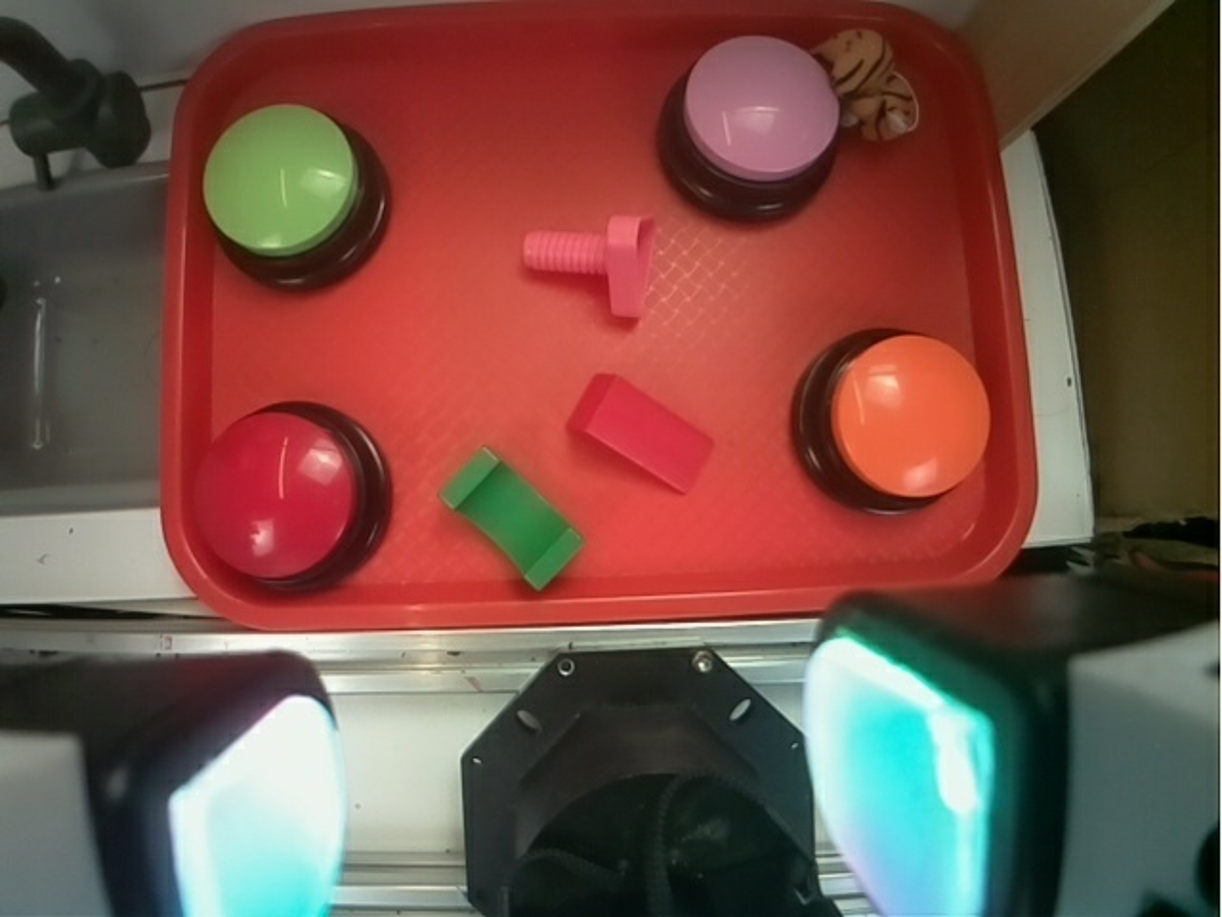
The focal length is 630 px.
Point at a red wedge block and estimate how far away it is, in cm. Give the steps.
Pixel: (642, 432)
Opposite edges: (587, 397), (702, 469)
Size in pixels = √((702 - 587)² + (469 - 397)²) = 136 px
Actual size ≈ 6.3 cm
Distance from the camera = focal length · actual size / size in pixels = 630 · 6.3 / 136 = 29.2 cm
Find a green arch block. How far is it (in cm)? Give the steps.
Pixel: (510, 518)
Opposite edges: (463, 469), (564, 567)
Size in pixels = √((564 - 463)² + (567 - 469)²) = 141 px
Actual size ≈ 6.2 cm
Distance from the camera = focal length · actual size / size in pixels = 630 · 6.2 / 141 = 27.7 cm
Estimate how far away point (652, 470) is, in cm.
29.2
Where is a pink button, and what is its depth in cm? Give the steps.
Pixel: (760, 113)
Opposite edges: (682, 110), (839, 110)
Size in pixels = 839 - 682 = 157 px
Actual size ≈ 7.2 cm
Distance from the camera = focal length · actual size / size in pixels = 630 · 7.2 / 157 = 28.9 cm
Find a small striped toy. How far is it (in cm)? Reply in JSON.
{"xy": [869, 83], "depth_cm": 28.0}
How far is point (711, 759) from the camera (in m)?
0.225
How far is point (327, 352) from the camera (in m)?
0.302
